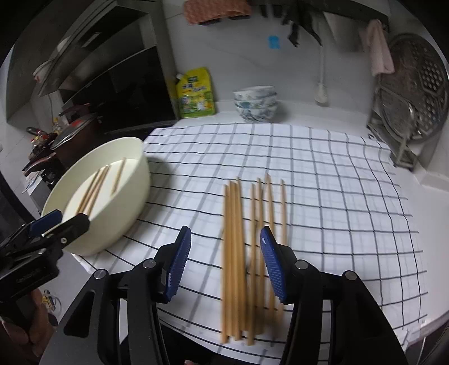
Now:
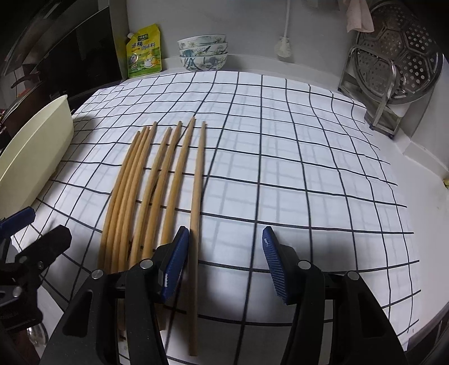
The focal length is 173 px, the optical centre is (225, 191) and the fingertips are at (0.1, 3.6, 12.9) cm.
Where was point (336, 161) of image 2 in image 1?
[368, 205]
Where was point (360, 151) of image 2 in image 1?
[385, 193]
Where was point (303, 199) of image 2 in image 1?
[348, 236]
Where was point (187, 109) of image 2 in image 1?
[259, 164]
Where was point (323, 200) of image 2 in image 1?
[359, 236]
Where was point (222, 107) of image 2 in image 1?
[286, 163]
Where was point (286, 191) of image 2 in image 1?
[338, 232]
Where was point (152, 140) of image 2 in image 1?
[241, 194]
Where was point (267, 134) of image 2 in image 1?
[322, 188]
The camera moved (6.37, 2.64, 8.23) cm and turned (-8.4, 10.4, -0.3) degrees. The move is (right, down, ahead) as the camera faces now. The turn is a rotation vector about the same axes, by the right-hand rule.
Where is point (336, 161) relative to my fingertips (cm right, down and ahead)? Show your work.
In image 1: (368, 205)
Lens distortion: too large to triangulate
Estimated depth ≈ 17.4 cm
Right of the camera ≈ 13.3 cm
Down from the camera ≈ -3.6 cm
Offset = (right, down, depth) − fingertips = (13.3, -3.6, 17.4) − (0.1, 3.6, 12.9) = (13.2, -7.2, 4.5) cm
If I closed now, would that point be between the fingertips? no
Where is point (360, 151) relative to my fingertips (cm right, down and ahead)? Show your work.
In image 1: (385, 193)
Lens distortion: too large to triangulate
Estimated depth ≈ 18.7 cm
Right of the camera ≈ 19.3 cm
Down from the camera ≈ -5.7 cm
Offset = (right, down, depth) − fingertips = (19.3, -5.7, 18.7) − (0.1, 3.6, 12.9) = (19.2, -9.3, 5.8) cm
If I closed now, would that point be between the fingertips? no
